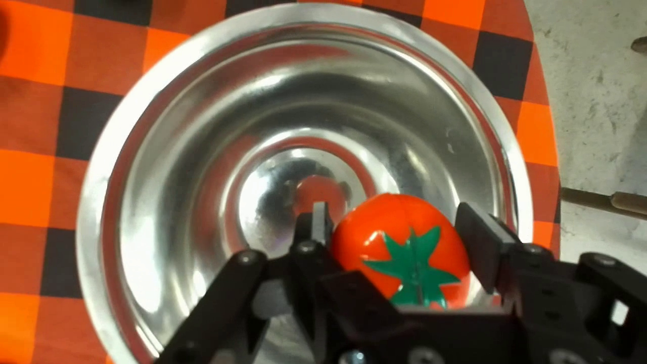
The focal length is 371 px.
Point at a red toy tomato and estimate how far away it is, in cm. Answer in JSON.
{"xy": [399, 217], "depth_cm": 14.6}
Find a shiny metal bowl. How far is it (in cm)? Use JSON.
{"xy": [95, 192], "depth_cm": 14.7}
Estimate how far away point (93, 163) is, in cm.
14.7
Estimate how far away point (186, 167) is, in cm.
18.7
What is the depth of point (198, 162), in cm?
19.3
